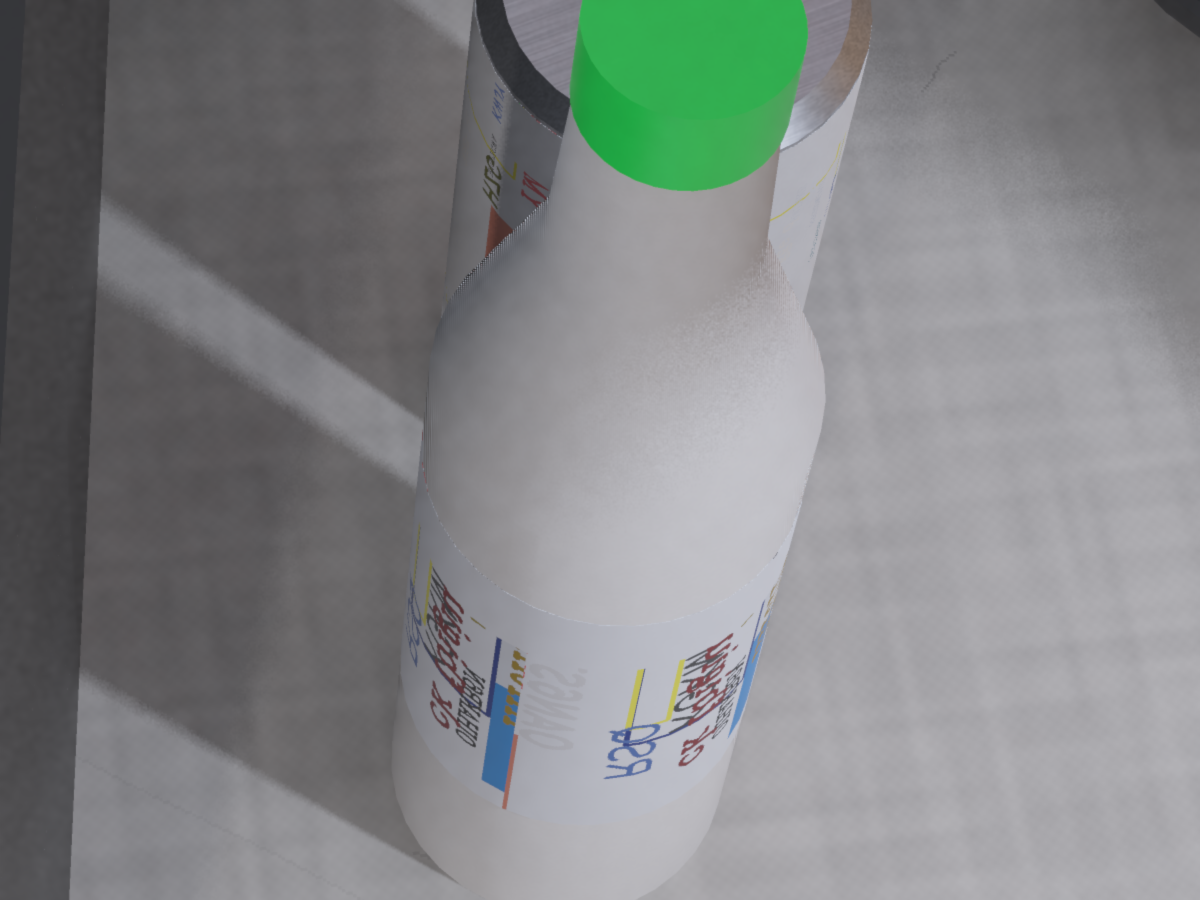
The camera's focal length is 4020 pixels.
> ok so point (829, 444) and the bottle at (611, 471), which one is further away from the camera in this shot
point (829, 444)
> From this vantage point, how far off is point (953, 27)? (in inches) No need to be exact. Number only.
32
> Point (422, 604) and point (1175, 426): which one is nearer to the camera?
point (422, 604)
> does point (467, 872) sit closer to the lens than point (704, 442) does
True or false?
false
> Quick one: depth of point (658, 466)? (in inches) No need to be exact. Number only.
23
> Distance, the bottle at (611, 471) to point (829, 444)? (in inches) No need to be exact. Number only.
7
